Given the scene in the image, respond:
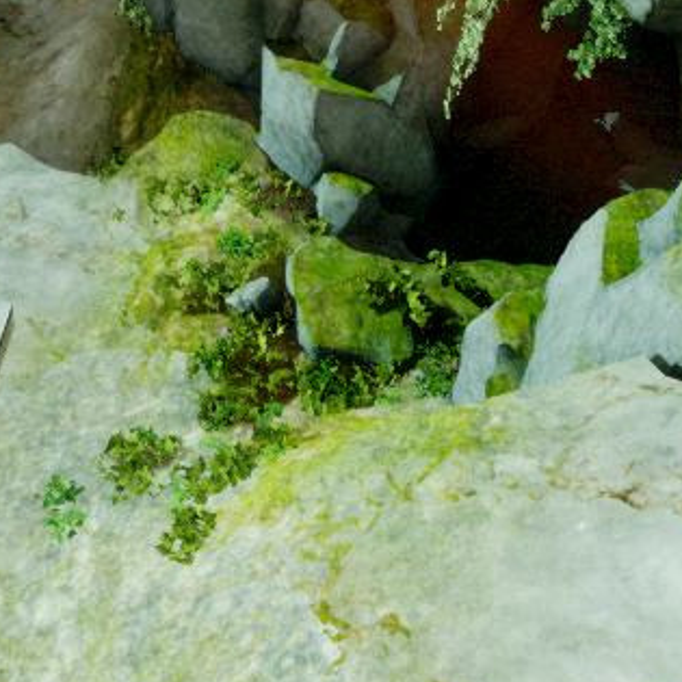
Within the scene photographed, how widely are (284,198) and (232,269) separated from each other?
2.08m

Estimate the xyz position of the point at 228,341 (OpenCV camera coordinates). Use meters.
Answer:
(-1.95, 0.02, 12.44)

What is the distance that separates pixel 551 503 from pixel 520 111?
11.6 meters

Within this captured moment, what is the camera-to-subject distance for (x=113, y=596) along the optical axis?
376 inches

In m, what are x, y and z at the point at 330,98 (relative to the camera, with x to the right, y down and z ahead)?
(-0.15, -4.47, 13.04)

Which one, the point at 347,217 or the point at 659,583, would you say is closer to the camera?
the point at 659,583

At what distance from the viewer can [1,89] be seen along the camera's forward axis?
56.5 feet

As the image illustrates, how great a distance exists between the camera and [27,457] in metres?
11.7

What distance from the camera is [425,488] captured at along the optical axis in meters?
7.17

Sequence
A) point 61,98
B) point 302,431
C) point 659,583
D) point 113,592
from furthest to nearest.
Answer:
1. point 61,98
2. point 302,431
3. point 113,592
4. point 659,583

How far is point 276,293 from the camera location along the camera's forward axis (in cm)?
1250

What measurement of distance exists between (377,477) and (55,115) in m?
12.5

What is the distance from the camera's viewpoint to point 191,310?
13.1 metres

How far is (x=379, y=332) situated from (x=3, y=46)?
12.7 meters

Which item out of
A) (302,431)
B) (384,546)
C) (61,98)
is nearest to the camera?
(384,546)

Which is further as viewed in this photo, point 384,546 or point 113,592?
point 113,592

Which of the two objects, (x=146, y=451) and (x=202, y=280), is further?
(x=202, y=280)

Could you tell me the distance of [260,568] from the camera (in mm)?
8095

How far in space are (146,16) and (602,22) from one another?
10.1m

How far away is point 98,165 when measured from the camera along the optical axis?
1579 cm

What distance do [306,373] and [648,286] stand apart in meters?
6.73

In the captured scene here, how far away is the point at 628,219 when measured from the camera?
28.2 feet

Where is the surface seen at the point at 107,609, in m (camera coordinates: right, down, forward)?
(-3.10, 3.61, 9.42)
